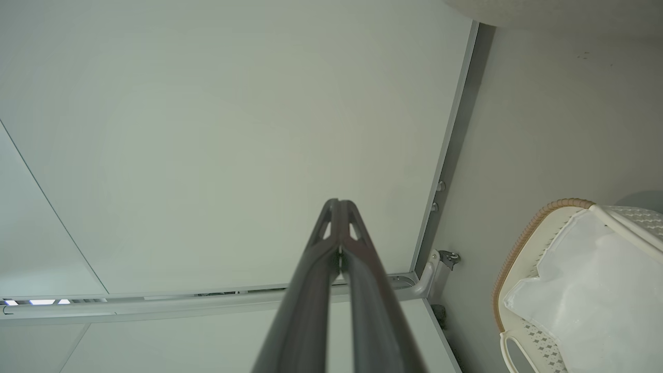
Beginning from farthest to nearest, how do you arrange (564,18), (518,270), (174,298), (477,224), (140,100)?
(174,298), (477,224), (140,100), (518,270), (564,18)

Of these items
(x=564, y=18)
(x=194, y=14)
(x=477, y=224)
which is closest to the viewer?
(x=564, y=18)

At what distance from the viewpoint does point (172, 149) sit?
666 mm

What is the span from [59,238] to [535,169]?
50.31 inches

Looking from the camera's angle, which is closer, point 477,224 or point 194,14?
point 194,14

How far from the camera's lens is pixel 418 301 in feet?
2.912

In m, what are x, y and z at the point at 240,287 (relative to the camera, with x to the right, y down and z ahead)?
(-0.352, 0.394, 0.975)

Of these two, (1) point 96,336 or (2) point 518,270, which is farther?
(1) point 96,336

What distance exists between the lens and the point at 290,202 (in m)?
0.801

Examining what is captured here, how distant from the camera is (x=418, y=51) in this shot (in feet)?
2.012

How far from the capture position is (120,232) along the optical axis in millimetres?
778

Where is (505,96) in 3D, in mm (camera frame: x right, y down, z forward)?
(421, -215, 604)

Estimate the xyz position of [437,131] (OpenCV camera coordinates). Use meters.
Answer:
(0.303, -0.155, 0.725)

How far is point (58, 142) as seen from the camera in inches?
24.31

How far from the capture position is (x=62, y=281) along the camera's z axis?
2.645 ft

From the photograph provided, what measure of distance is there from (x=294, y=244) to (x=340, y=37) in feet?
2.123

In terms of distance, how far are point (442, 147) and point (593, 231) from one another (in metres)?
0.438

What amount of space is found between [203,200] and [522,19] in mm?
804

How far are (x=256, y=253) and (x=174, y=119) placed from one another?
49.7 centimetres

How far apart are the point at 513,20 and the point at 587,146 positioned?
0.912 ft

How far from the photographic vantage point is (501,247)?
63.4 centimetres

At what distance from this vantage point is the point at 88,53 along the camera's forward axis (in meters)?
0.535
